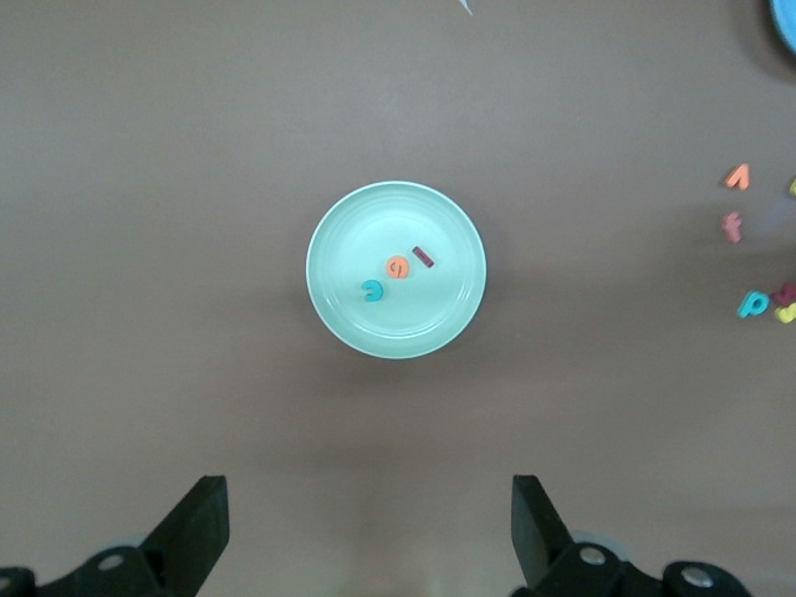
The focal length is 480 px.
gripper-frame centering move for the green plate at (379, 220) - left: 1 centimetre and up: 12 centimetres
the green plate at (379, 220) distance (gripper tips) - 40 centimetres
